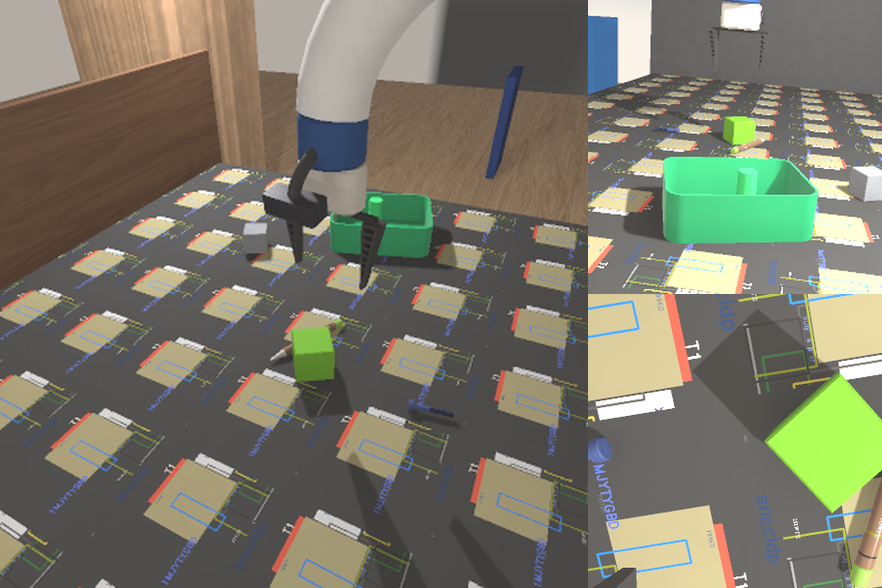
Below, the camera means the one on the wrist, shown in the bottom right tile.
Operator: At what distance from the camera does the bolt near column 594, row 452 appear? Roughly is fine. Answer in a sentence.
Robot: It's 11 inches away.
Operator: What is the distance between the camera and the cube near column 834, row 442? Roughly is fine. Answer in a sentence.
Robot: It's roughly 8 inches from the lens.
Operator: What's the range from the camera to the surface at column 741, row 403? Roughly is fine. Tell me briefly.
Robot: 10 inches or so.
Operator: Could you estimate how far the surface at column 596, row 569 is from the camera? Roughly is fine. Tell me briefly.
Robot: 12 inches, roughly.
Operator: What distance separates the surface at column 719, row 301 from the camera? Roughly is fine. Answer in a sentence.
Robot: Its depth is about 10 inches.
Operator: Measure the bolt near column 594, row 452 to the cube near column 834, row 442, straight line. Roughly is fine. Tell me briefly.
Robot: 6 inches or so.
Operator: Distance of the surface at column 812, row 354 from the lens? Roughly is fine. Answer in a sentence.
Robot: I'd estimate 10 inches.
